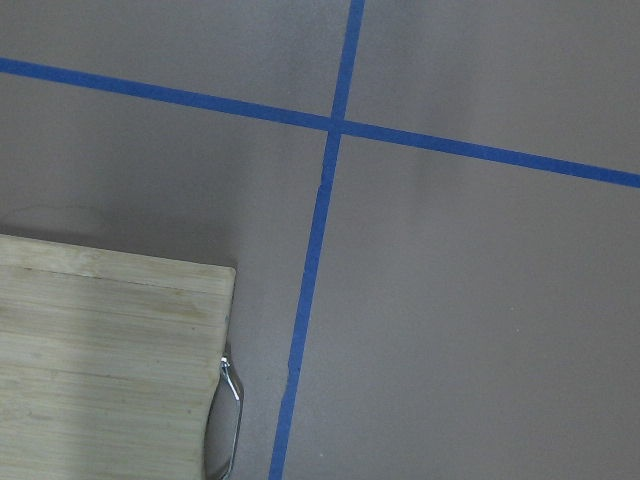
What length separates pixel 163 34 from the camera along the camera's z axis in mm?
333

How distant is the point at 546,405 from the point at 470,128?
224 millimetres

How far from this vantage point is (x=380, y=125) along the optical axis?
0.346 metres

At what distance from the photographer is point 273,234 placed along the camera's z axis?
1.126 ft

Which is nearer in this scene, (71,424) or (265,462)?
(71,424)

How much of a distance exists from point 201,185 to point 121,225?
6.4 cm

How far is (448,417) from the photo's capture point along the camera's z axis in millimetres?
357

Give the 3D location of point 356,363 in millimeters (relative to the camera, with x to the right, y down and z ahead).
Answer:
(27, 95, 351)

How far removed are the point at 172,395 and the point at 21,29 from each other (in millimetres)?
281

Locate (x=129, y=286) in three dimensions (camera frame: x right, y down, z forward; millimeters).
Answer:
(-133, 33, 320)

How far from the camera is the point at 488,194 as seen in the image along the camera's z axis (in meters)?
0.353

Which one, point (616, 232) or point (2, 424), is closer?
point (2, 424)

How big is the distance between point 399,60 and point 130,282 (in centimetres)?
25.2

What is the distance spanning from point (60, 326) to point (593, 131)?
417mm

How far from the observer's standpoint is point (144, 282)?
32.1 cm

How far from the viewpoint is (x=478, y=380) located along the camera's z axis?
1.172 ft

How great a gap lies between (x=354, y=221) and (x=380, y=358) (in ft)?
0.348

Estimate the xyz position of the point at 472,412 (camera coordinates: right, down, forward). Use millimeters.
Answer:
(117, 135, 358)

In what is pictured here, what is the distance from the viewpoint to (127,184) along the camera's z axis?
335mm

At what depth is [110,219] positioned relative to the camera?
13.19 inches
